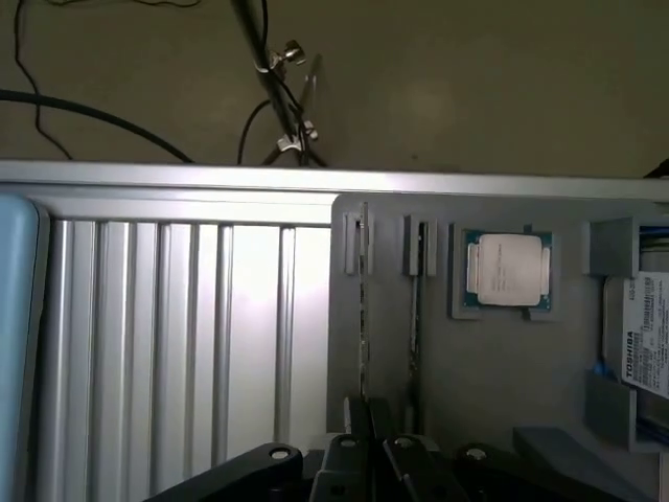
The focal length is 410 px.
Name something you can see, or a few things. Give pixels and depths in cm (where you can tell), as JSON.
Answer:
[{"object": "thin green ram stick", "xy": [364, 303]}, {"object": "grey plastic tray", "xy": [439, 345], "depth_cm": 25.2}]

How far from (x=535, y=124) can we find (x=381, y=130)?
0.435 m

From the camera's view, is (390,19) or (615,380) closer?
(615,380)

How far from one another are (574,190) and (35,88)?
54.32 inches

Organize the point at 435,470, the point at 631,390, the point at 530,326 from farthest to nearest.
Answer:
the point at 530,326 → the point at 631,390 → the point at 435,470

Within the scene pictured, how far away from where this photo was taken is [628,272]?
0.220 metres

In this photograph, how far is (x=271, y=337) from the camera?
0.867ft

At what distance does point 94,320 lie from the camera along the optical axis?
26.3 cm

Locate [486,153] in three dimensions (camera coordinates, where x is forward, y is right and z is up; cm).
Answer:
(113.5, 42.3, 28.4)

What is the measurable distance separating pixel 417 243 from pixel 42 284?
0.226 m

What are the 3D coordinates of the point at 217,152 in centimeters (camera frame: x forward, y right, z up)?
(112.6, -31.7, 28.4)

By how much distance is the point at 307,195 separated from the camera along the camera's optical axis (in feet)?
0.864

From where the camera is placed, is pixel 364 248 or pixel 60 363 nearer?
pixel 364 248

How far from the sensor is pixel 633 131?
1.142m

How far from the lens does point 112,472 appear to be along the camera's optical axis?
260 millimetres

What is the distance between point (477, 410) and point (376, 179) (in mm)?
156

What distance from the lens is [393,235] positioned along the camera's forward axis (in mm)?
253

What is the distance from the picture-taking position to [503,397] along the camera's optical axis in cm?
25.2
